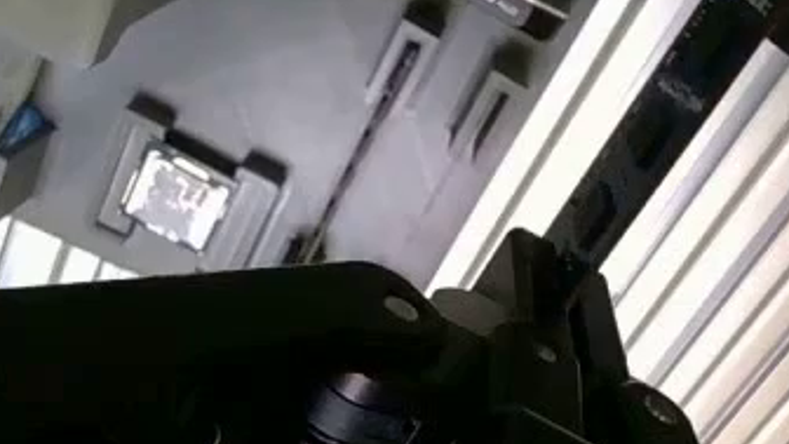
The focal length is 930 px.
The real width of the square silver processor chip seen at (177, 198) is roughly 1.4 in.
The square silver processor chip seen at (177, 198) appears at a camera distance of 14.3 in.
